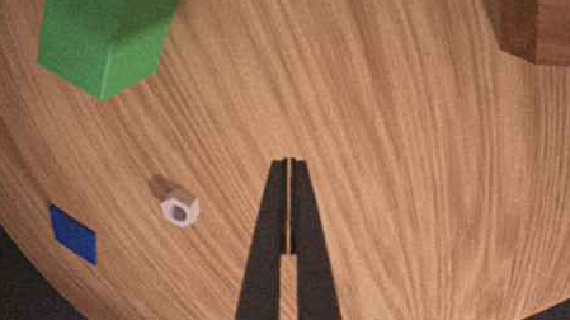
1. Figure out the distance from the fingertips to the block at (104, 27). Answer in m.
0.10 m
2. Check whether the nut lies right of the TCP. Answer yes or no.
no
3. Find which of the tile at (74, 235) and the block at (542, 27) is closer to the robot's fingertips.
the block
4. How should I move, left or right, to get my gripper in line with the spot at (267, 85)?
left
